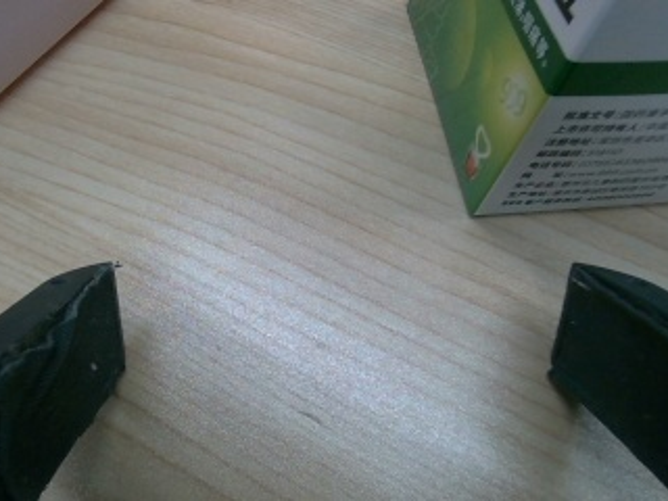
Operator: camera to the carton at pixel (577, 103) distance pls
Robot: around 82 millimeters
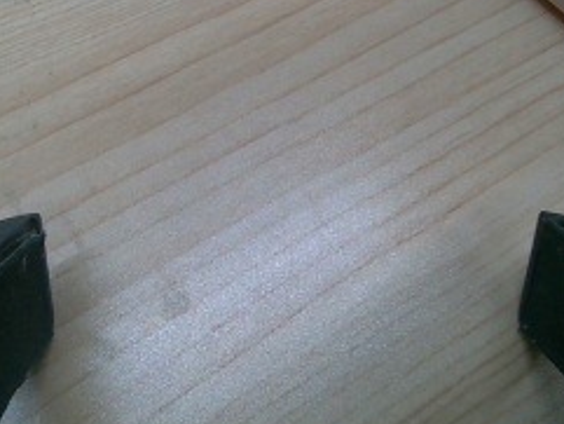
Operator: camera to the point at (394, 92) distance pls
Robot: around 129 millimeters
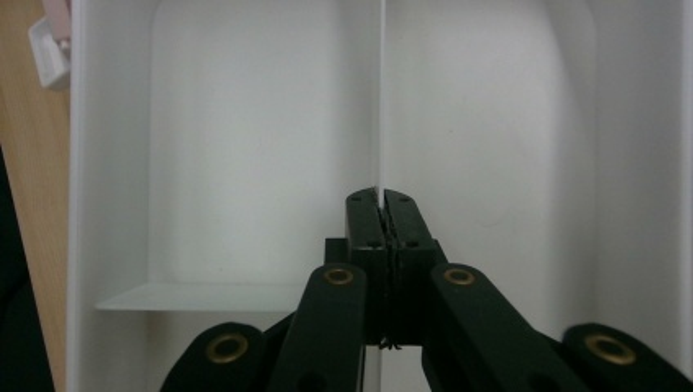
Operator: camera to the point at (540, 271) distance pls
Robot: around 183 millimeters
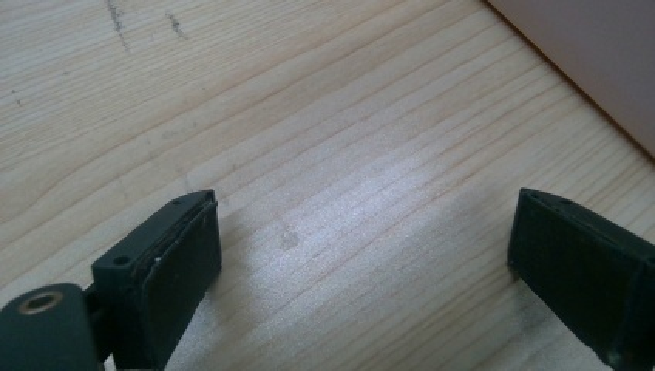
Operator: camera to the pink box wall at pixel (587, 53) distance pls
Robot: around 116 millimeters
